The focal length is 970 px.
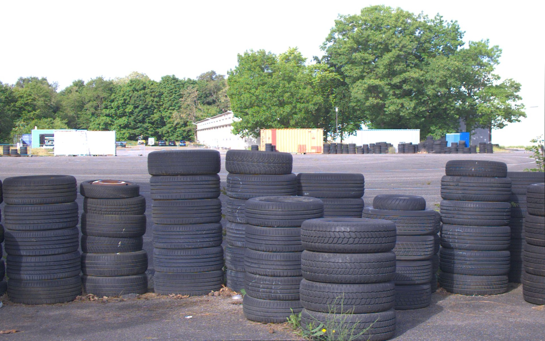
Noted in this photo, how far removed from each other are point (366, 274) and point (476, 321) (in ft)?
5.58

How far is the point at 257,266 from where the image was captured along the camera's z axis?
747 cm

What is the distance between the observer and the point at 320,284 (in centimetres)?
668

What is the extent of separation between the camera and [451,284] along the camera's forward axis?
29.2 ft

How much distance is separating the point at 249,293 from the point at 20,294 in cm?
230

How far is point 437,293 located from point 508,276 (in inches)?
25.6

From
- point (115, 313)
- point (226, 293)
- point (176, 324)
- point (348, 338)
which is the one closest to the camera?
point (348, 338)

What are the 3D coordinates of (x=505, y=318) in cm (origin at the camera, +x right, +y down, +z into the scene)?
(193, 123, 798)

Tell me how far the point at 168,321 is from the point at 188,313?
38cm

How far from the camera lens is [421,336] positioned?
718cm

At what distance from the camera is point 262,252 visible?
290 inches

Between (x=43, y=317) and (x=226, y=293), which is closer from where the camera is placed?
(x=43, y=317)

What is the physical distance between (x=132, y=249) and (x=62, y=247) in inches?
25.2

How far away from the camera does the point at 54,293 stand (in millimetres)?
8435

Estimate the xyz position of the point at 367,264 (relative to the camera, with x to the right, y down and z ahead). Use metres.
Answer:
(0.65, 0.66, 6.58)

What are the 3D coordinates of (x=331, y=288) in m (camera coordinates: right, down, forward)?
(0.42, 0.83, 6.67)

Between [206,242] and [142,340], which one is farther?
[206,242]

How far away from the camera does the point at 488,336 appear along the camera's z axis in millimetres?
7218

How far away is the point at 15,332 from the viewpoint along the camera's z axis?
295 inches

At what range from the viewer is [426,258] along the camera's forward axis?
7.99 m

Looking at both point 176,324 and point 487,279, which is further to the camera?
point 487,279

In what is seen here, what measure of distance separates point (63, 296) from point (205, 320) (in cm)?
141

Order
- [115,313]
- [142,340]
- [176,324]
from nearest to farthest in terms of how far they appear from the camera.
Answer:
1. [142,340]
2. [176,324]
3. [115,313]
